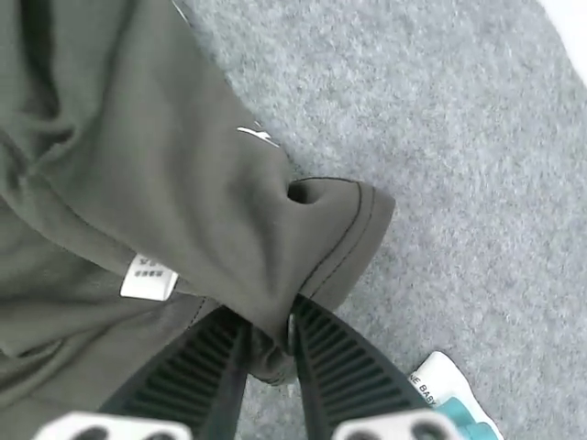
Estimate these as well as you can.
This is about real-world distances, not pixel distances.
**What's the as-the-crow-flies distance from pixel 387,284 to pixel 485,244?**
0.077 m

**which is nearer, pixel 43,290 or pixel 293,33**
pixel 43,290

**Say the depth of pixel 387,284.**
0.230 m

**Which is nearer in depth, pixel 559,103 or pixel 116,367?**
pixel 116,367

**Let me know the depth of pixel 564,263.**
0.295 m

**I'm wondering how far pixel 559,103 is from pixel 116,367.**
0.310 m

